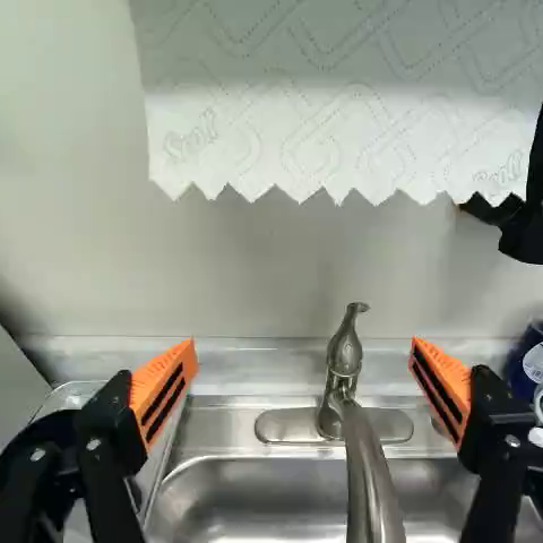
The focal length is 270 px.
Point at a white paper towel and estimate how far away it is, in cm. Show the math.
Position in the image: (378, 98)
Opposite edges: (146, 102), (540, 102)
Apparent span = 540 - 146 = 394 px
Physical span: about 19.9 cm
Distance from the camera = focal length * physical span / apparent span = 270 * 19.9 / 394 = 13.6 cm
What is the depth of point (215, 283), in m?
0.415
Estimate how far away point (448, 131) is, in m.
0.137
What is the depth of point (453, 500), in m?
0.424
